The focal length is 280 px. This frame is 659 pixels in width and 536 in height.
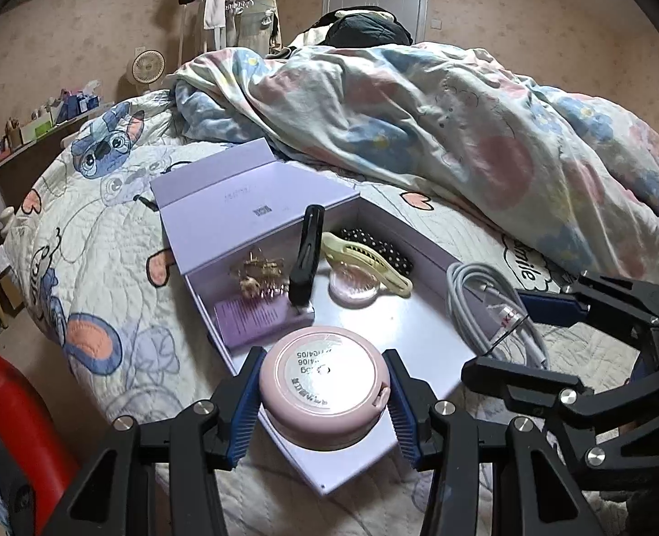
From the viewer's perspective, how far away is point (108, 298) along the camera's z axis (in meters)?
0.250

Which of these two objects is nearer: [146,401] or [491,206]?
[146,401]

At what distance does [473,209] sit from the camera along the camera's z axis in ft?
1.392

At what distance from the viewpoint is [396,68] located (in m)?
0.459

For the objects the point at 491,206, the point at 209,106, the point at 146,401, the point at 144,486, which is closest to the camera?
the point at 144,486

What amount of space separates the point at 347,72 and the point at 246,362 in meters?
0.577

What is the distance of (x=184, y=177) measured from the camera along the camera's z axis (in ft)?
1.323

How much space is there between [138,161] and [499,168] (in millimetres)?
721

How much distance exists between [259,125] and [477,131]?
45.0cm

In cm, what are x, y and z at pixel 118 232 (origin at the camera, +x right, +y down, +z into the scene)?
(-32.2, -6.0, 33.7)

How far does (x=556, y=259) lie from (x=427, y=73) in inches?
15.87

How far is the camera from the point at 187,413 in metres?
0.068

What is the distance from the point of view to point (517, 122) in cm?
32.8

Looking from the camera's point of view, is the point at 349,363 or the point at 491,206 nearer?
the point at 349,363

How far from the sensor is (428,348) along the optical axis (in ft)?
0.807

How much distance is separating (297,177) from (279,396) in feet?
1.146

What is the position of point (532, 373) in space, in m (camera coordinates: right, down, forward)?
(0.080, 0.040, 0.082)

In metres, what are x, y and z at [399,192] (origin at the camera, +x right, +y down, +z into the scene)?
(0.118, -0.128, 0.450)

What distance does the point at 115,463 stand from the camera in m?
0.042

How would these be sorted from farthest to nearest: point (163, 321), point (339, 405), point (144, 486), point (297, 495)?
point (163, 321) > point (297, 495) > point (339, 405) > point (144, 486)

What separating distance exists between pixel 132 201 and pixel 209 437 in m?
0.483

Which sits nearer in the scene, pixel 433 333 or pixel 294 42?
pixel 433 333

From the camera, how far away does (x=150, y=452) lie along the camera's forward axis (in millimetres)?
56
